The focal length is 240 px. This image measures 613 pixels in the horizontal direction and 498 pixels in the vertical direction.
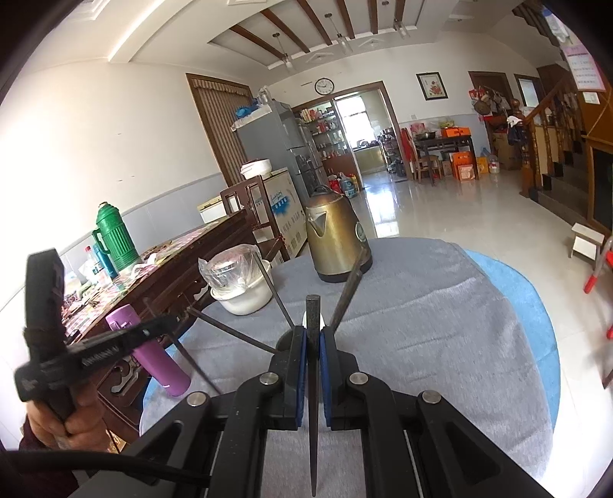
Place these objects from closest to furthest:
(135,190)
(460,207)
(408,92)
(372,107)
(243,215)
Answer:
(243,215) < (135,190) < (460,207) < (408,92) < (372,107)

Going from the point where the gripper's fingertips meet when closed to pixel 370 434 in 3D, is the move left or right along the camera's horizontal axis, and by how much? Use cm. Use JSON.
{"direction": "right", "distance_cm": 1.7}

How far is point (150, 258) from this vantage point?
0.714 metres

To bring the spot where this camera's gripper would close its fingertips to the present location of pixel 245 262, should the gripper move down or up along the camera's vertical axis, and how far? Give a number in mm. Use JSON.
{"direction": "up", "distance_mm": 57}

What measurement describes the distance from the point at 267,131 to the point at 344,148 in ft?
6.895

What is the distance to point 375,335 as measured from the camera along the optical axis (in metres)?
0.402

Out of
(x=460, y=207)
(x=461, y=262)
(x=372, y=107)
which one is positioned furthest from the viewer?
(x=372, y=107)

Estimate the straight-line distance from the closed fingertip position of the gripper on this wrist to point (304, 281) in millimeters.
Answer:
536

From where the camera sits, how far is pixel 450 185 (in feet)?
9.976

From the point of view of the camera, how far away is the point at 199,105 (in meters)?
2.048

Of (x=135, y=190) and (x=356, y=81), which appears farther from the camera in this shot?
(x=356, y=81)

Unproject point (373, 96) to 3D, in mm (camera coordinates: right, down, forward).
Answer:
(1219, -3358, 3506)

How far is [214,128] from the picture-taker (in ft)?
7.590

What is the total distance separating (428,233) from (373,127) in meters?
3.205

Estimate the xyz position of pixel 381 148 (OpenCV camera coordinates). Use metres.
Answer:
(1.451, -2.479, 4.153)

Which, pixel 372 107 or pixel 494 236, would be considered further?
pixel 372 107

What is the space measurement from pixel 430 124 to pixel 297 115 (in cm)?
258.5

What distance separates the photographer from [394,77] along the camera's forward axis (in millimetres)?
3037

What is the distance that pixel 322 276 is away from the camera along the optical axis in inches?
24.39

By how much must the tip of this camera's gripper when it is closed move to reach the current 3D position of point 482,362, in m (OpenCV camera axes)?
(0.254, 0.099, 0.129)

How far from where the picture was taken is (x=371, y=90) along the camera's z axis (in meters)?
3.339

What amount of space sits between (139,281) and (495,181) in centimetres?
421.9

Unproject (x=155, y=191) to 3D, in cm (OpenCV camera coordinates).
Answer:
(-128.6, -65.8, 157.1)

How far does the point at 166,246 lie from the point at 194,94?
2.282 m

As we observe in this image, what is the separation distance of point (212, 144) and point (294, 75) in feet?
9.023

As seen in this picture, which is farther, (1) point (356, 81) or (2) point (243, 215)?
(1) point (356, 81)

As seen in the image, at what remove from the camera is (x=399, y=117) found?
3479 millimetres
